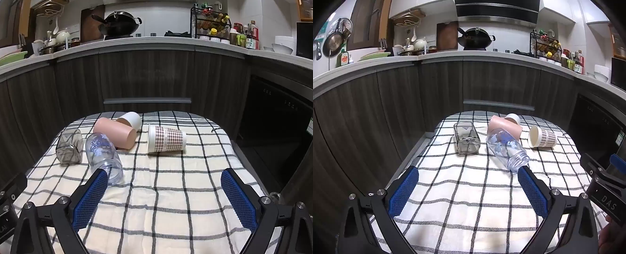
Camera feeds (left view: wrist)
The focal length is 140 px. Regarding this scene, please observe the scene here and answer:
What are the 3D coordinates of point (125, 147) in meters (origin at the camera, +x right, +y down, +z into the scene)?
(-0.079, 0.051, 0.360)

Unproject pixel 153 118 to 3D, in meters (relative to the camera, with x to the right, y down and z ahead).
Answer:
(-0.011, -0.031, 0.536)

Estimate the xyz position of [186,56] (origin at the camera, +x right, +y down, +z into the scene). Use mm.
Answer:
(175, -416, 772)

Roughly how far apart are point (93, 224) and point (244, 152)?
100.1 cm

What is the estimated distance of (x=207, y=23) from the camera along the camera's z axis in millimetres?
950

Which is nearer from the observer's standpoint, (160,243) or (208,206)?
(160,243)

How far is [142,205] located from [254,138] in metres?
0.84

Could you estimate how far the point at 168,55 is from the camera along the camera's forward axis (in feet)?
2.54

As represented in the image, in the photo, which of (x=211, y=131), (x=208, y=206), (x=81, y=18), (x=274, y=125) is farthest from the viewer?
(x=81, y=18)

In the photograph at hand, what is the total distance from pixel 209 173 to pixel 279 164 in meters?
0.55

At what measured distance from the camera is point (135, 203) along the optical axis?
23.2 centimetres

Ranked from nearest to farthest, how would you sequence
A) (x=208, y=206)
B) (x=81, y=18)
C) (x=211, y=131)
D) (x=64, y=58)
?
(x=208, y=206) → (x=211, y=131) → (x=64, y=58) → (x=81, y=18)

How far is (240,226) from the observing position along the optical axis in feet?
0.56

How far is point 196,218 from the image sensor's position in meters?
0.20

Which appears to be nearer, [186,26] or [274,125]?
[274,125]

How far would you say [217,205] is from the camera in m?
0.22

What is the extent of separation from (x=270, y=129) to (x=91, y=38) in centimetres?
164.1

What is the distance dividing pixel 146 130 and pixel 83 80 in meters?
0.68

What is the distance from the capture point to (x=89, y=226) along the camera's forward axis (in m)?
0.18

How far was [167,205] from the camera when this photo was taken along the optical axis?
0.750 feet

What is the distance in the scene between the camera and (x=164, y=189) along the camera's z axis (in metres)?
0.26

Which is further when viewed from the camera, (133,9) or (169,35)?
(133,9)

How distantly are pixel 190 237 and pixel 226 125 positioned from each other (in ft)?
3.13
